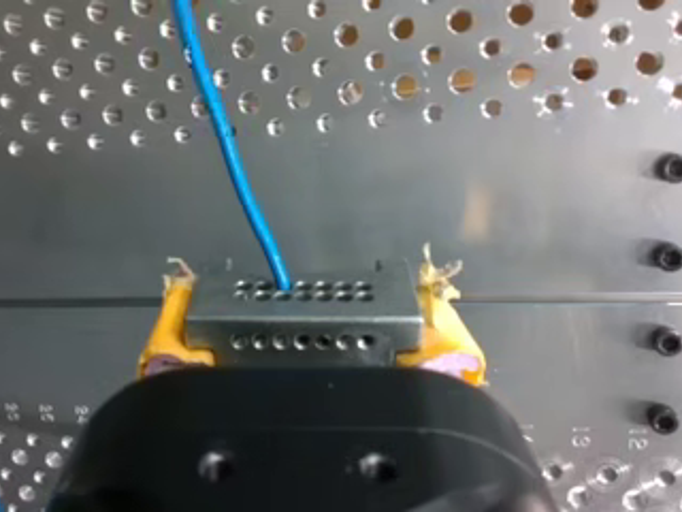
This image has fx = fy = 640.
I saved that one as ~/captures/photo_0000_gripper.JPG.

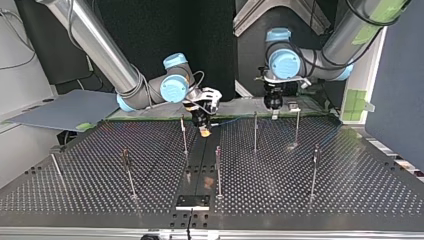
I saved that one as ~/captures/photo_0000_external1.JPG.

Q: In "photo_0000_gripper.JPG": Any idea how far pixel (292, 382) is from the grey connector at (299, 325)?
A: Best guess: 2.8 centimeters.
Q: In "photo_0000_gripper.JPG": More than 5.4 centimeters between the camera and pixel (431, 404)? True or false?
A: True
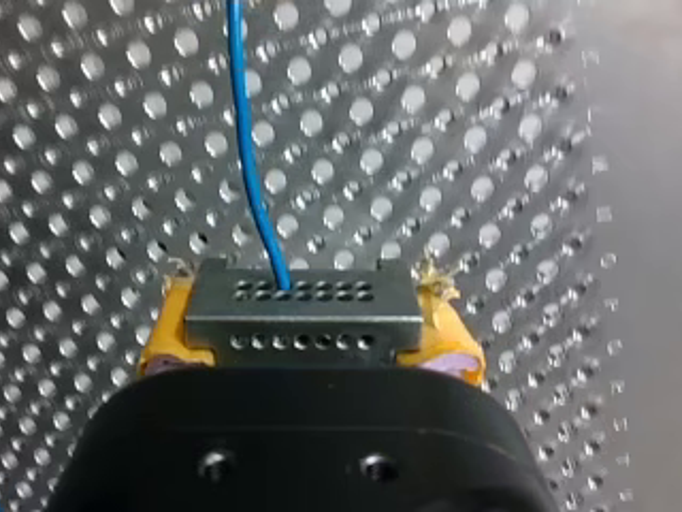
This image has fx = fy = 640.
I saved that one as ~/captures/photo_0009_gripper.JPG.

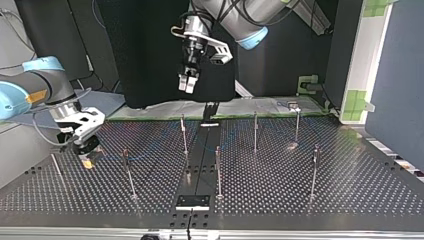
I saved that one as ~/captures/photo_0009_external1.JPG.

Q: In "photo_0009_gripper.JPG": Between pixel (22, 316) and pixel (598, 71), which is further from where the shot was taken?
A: It would be pixel (22, 316).
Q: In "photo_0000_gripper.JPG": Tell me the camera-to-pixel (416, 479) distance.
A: I'd estimate 7.1 centimeters.
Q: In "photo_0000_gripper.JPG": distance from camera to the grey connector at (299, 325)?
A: Estimated at 11.2 centimeters.
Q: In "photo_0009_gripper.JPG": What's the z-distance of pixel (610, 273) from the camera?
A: Approximately 26.5 centimeters.
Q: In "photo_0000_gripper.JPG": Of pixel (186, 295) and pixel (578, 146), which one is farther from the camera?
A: That would be pixel (578, 146).
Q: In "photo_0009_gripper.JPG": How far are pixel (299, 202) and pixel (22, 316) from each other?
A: Roughly 15.0 centimeters.
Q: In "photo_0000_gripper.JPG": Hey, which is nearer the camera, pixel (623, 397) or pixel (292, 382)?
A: Pixel (292, 382) sits closer.
